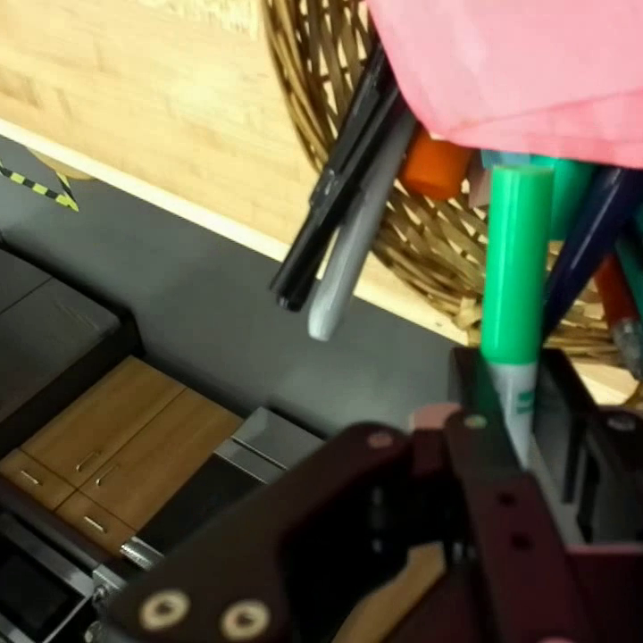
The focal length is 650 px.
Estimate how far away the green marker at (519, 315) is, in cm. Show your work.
Physical span ≈ 1.3 cm
Edges: (483, 312), (541, 317)
Span in the image = √((541 - 483)² + (317 - 312)²) = 58 px
Depth = focal length · physical span / span in the image = 650 · 1.3 / 58 = 14.6 cm
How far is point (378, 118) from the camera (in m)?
0.181
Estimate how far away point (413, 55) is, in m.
0.148
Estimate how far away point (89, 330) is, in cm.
272.4
